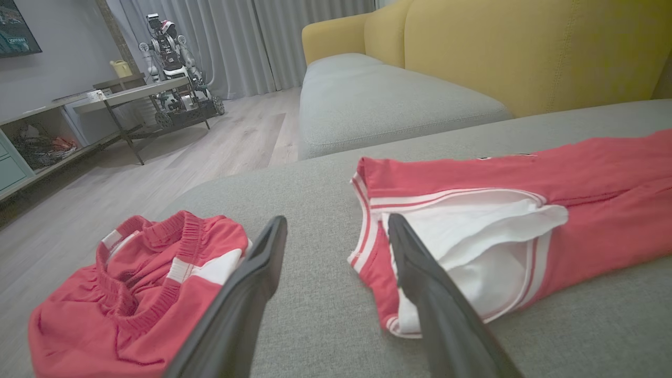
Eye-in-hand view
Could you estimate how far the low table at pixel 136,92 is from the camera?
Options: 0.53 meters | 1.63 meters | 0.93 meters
1.63 meters
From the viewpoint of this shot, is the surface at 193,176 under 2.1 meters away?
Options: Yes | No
Yes
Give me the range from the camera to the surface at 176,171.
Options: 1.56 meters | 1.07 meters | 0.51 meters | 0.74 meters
1.56 meters
